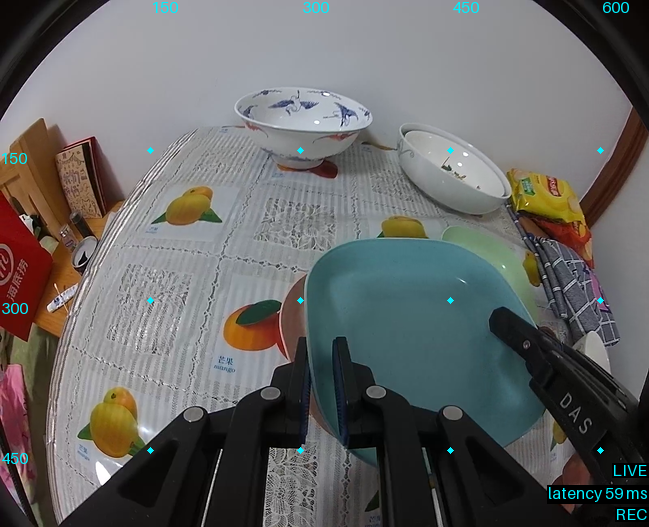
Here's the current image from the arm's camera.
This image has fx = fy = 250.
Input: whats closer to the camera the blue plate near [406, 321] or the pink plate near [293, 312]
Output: The blue plate.
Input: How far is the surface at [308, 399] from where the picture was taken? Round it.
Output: Approximately 8 cm.
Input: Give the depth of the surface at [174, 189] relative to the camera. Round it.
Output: Approximately 26 cm.
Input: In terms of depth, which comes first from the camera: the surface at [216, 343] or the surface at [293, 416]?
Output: Pretty sure it's the surface at [293, 416].
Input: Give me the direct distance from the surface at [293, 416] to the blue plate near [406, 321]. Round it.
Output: Around 11 cm.
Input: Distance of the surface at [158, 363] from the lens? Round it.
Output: I'd estimate 16 cm.
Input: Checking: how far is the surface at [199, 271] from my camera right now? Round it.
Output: That's 21 cm.
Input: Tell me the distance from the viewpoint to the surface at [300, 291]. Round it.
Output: Somewhere near 19 cm.
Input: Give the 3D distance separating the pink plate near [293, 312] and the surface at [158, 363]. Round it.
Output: Close to 12 cm.
